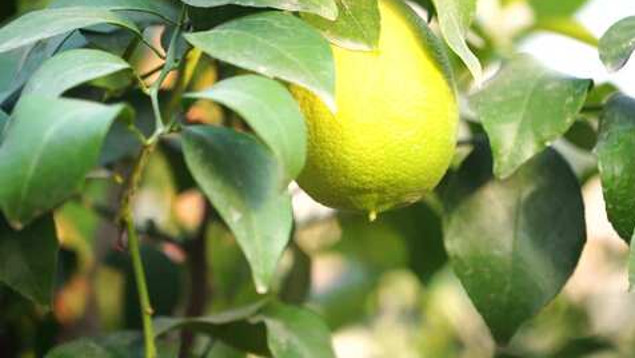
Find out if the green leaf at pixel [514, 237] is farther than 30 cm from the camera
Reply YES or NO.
YES.
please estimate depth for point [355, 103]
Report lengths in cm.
62.7 cm.
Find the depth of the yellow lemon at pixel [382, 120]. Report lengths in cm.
63.0 cm.
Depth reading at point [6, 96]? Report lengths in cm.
64.4 cm.
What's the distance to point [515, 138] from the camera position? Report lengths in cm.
66.1 cm.
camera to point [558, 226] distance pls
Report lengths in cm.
71.5 cm.
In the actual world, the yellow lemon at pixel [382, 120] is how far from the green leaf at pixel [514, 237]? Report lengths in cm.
11.1 cm.
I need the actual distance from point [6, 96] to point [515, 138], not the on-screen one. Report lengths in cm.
20.6 cm.
